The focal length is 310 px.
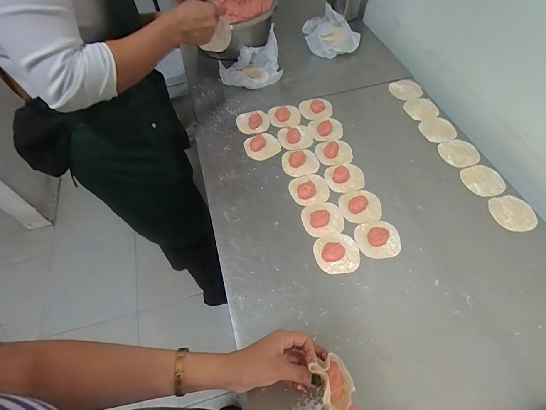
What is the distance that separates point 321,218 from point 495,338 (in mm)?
330

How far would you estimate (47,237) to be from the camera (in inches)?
62.37

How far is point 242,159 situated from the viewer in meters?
0.70

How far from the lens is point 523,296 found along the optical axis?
510 mm

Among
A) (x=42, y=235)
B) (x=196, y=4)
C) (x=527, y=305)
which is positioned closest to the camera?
(x=527, y=305)

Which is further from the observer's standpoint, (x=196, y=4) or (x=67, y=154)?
(x=67, y=154)

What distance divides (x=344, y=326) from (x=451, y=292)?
0.19 m

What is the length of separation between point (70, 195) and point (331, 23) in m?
1.43

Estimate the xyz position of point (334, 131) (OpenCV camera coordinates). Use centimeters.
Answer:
(14.4, -17.2, 72.8)

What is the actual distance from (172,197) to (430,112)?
649 mm

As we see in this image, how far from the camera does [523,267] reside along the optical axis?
53.2 centimetres

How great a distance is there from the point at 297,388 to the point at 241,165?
0.45 m

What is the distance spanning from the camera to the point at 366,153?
70.1 cm

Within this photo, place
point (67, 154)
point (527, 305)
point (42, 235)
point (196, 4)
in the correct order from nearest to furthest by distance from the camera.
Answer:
point (527, 305)
point (196, 4)
point (67, 154)
point (42, 235)

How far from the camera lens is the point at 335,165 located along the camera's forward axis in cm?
68.1

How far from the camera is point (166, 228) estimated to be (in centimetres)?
81.9

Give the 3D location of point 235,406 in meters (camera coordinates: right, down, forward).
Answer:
(-0.131, 0.705, 1.096)

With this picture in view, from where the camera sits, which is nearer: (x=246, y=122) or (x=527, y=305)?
(x=527, y=305)

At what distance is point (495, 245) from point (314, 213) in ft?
1.06

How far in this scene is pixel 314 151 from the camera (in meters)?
0.70

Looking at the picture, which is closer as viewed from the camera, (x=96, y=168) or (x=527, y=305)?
(x=527, y=305)

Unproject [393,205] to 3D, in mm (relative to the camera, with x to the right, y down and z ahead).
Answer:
(242, 1, 625)

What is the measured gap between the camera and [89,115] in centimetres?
56.9
